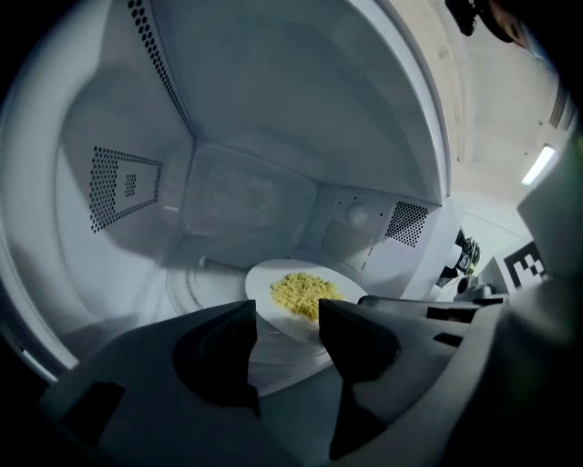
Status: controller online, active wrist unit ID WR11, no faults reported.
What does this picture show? It is a wrist-camera view into the pale interior of a microwave, where a white plate of crumbly yellow food sits near the gripper's two dark fingertips.
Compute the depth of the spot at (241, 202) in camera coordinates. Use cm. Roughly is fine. Around 28 cm.
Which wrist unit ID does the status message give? The status message gives the wrist unit ID as WR11.
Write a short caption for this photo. A gripper reaches into a microwave with a plate of yellow food.
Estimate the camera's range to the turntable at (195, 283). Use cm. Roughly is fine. Around 12 cm.
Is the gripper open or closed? It is open.
